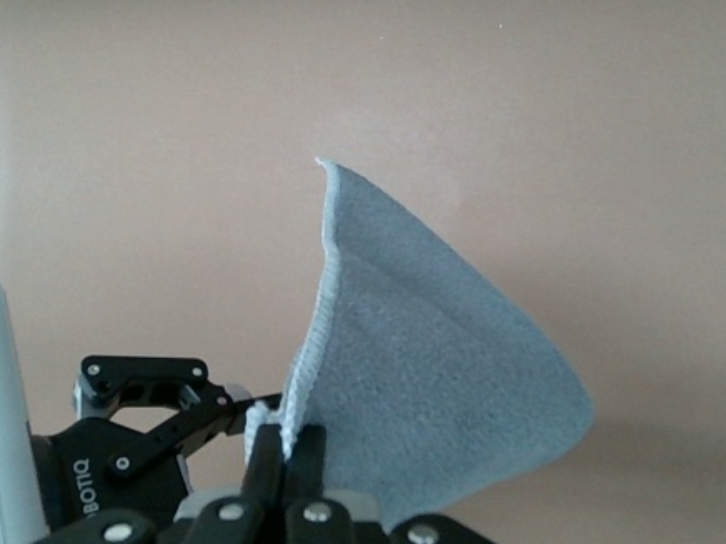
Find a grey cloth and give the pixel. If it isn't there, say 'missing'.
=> (442, 386)
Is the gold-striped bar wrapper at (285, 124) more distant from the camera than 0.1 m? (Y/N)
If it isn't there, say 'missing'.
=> missing
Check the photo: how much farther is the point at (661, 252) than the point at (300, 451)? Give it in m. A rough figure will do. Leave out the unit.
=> 0.33
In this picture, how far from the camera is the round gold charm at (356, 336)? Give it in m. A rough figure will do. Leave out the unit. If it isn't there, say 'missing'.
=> missing
